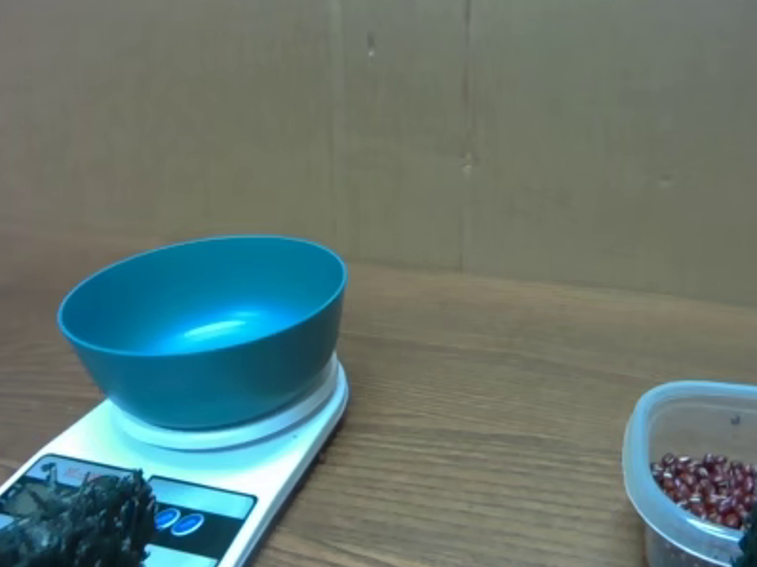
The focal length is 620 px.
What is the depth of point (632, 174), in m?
0.577
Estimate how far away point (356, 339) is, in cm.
52.9
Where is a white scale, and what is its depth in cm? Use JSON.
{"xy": [223, 474], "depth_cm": 34.2}
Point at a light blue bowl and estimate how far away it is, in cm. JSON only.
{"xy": [202, 324], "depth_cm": 44.7}
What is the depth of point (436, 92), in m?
0.598
